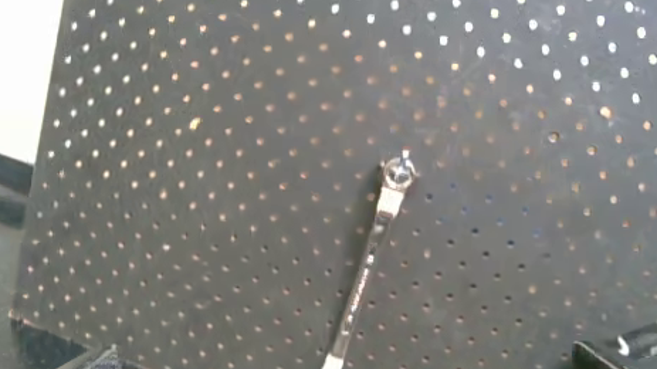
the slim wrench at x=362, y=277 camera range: 13.4 in.
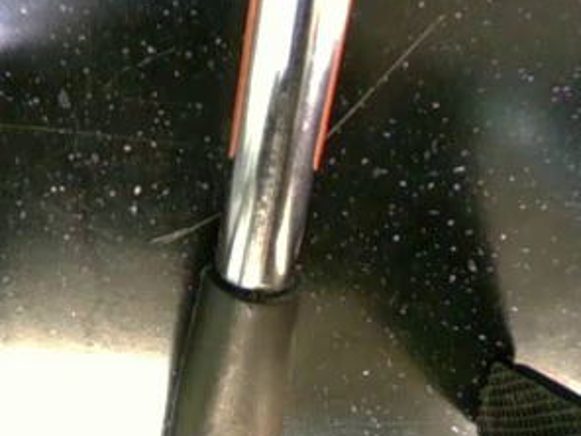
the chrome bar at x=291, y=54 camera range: 2.9 in.
